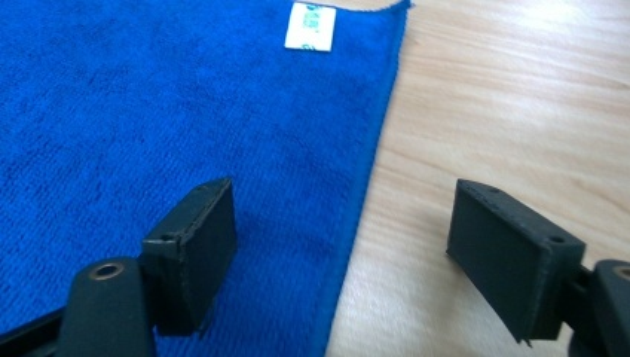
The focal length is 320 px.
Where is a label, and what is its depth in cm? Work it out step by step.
Pixel: (311, 27)
Edge pixels: (288, 24), (332, 31)
Size in pixels = sqrt((332 - 288)^2 + (31 - 24)^2) = 45 px
Actual size ≈ 2.1 cm
Distance from the camera = focal length * actual size / size in pixels = 320 * 2.1 / 45 = 14.9 cm
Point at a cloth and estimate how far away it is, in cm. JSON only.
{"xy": [112, 112], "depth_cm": 12.8}
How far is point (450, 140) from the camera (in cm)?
12.5
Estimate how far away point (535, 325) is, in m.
0.064
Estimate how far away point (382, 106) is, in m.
0.131
